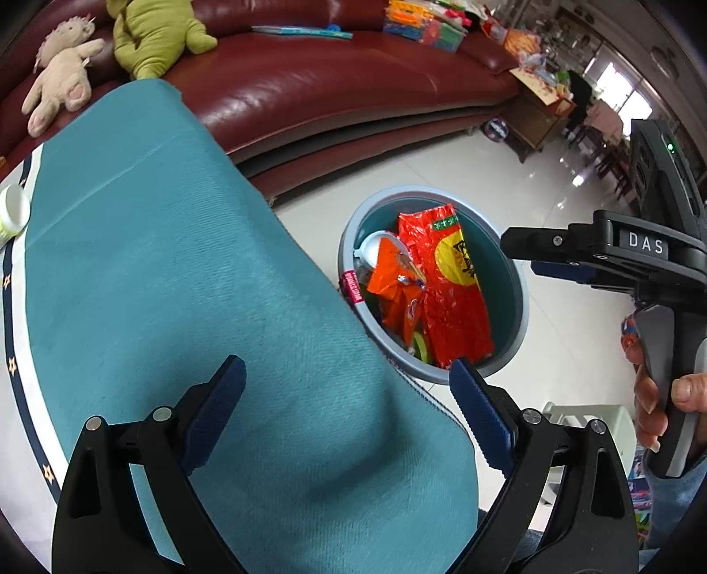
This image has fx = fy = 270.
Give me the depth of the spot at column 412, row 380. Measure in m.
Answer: 0.198
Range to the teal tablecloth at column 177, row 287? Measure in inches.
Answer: 5.3
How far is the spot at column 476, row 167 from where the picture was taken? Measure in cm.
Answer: 114.6
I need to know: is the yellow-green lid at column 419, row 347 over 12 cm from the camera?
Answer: yes
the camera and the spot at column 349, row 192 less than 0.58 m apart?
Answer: no
